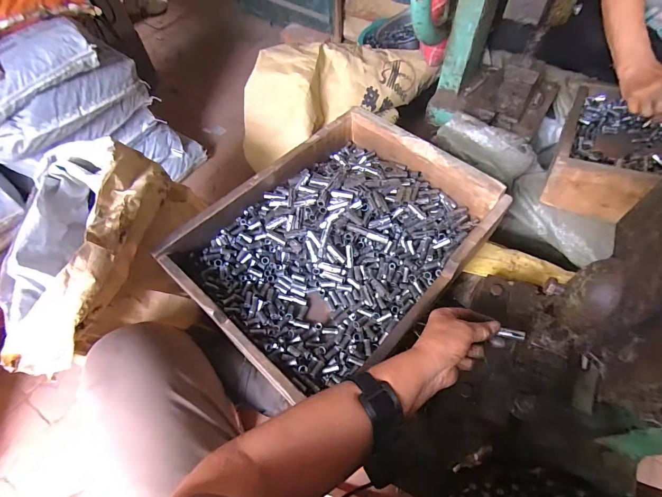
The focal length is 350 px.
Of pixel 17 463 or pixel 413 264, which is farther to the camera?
pixel 17 463

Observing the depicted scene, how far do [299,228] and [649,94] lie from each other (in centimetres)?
68.7

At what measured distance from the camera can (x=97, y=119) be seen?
3.037 feet

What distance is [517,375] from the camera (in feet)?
1.463

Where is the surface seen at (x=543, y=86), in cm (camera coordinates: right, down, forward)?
(45.0, -34.2, 74.0)

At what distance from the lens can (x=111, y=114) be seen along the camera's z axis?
95.4cm

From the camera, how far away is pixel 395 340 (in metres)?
0.487

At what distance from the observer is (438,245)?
0.576 metres

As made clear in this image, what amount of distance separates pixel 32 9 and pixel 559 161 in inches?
42.32

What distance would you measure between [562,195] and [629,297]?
396 mm

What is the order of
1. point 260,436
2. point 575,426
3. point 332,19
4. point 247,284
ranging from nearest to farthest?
point 260,436 < point 575,426 < point 247,284 < point 332,19

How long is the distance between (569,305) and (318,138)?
1.520ft

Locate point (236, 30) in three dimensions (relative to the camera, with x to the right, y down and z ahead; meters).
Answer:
(-0.434, -0.996, 1.600)

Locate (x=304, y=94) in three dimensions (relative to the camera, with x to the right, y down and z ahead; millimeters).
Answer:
(-63, -361, 819)

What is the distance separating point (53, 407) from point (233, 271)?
62.6 centimetres

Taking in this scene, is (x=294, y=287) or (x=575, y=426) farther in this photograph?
(x=294, y=287)

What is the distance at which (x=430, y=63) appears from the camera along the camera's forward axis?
77.2 centimetres

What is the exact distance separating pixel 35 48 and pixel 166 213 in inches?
21.36

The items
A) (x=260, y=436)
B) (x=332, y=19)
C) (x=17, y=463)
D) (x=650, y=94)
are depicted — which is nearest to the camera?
(x=260, y=436)

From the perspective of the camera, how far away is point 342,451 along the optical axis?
323mm

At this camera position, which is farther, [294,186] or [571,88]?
[571,88]

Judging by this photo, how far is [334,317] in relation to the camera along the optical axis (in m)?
0.550

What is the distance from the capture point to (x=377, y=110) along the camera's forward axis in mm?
905
